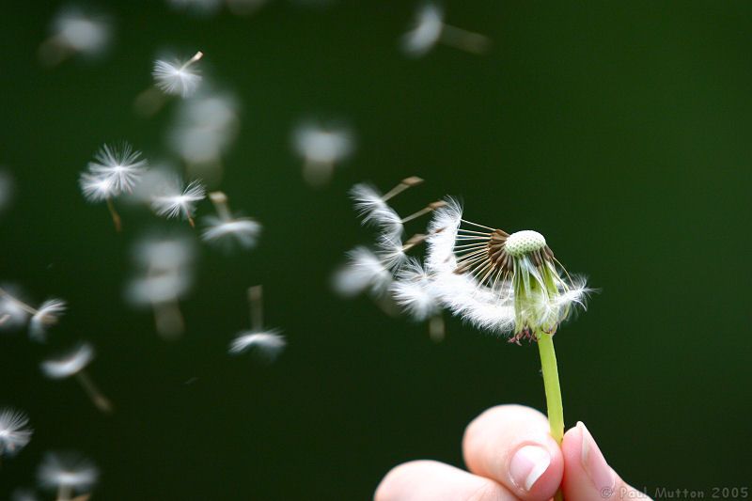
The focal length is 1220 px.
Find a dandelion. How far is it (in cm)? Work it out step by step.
Location: (506, 288)
Edges: (442, 209), (562, 436)
Span in pixels = √((562 - 442)² + (436 - 209)²) = 257 px
Actual span ≈ 5.0 cm
Distance = focal length × actual span / span in pixels = 1220 × 5.0 / 257 = 23.7 cm
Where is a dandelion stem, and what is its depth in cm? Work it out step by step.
Location: (552, 390)
Edges: (542, 332), (563, 499)
Span in pixels = √((563 - 542)² + (499 - 332)²) = 168 px
Actual span ≈ 3.1 cm
Distance = focal length × actual span / span in pixels = 1220 × 3.1 / 168 = 22.5 cm
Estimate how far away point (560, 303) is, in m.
0.231
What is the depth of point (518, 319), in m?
0.232
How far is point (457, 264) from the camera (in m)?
0.245
